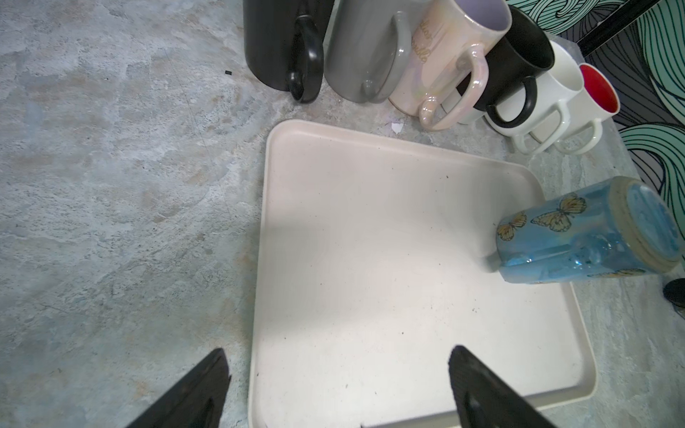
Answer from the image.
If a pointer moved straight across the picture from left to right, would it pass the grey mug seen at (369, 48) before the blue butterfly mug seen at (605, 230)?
yes

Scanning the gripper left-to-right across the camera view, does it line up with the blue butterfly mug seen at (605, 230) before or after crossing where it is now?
after

